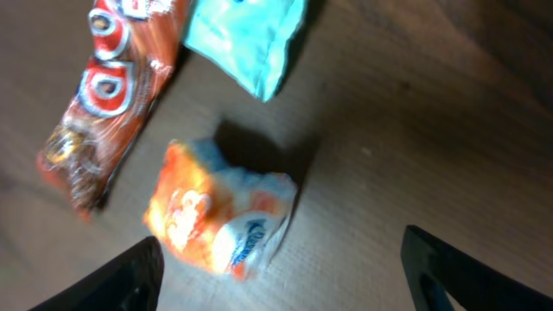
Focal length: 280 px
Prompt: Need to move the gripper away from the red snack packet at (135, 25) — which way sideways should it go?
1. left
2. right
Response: 2.

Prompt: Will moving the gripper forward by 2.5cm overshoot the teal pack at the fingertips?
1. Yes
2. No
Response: 2.

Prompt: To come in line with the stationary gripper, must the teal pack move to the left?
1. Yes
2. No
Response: 2.

